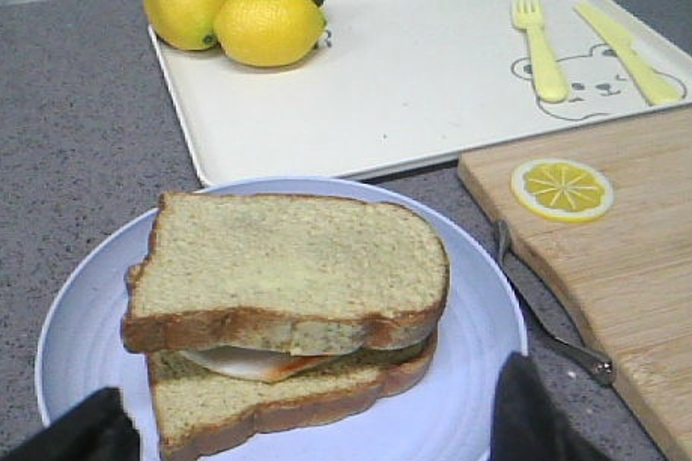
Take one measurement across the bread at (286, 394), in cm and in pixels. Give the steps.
Real size ≈ 12.3 cm
Opposite edges: (155, 413), (423, 375)
Size in pixels = sqrt((423 - 155)^2 + (413 - 375)^2) = 271 px
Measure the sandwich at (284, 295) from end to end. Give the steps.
Real size ≈ 15.4 cm
Opposite edges: (125, 346), (442, 245)
Size in pixels = sqrt((442 - 125)^2 + (346 - 245)^2) = 333 px
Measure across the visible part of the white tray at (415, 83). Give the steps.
Real size ≈ 37.5 cm
Opposite edges: (179, 117), (639, 20)
Size in pixels = sqrt((639 - 179)^2 + (117 - 20)^2) = 470 px
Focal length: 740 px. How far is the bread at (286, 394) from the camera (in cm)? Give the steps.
Depth = focal length * real size / size in pixels = 740 * 12.3 / 271 = 33.6 cm
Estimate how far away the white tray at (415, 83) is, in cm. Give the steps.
Depth = focal length * real size / size in pixels = 740 * 37.5 / 470 = 59.0 cm
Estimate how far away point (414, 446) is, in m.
0.330
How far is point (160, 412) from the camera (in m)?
0.321
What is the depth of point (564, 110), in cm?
52.3
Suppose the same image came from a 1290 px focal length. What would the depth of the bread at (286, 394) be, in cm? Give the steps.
Depth = focal length * real size / size in pixels = 1290 * 12.3 / 271 = 58.5 cm
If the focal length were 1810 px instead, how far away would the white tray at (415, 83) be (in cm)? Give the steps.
Depth = focal length * real size / size in pixels = 1810 * 37.5 / 470 = 144.4 cm
